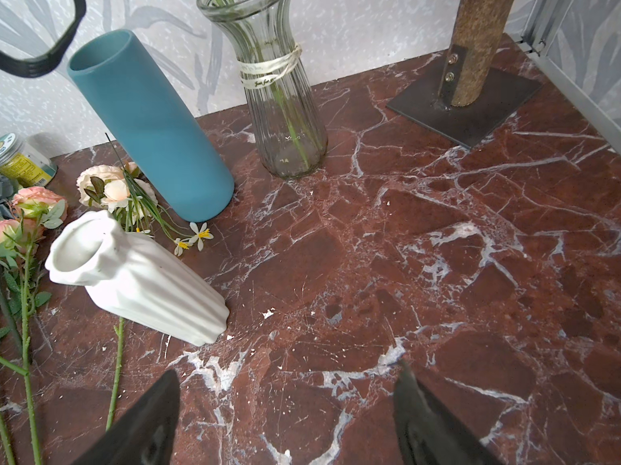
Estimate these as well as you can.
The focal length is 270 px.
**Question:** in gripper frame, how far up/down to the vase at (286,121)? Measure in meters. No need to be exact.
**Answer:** The TCP, moving up or down in the tool frame to center on the vase at (286,121), needs to go 0.05 m up.

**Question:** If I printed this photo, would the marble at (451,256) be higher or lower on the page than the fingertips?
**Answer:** The marble at (451,256) is higher in the photo.

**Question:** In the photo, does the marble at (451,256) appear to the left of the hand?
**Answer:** no

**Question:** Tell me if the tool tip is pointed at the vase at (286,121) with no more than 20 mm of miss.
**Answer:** no

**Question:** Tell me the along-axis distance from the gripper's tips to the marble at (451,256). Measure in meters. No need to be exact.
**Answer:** 0.19 m along the approach axis.

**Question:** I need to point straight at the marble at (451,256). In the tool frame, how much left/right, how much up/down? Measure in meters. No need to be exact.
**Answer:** The gripper should go 0.18 m right and 0.07 m down.

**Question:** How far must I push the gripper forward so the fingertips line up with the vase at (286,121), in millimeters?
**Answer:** 292 mm forward.

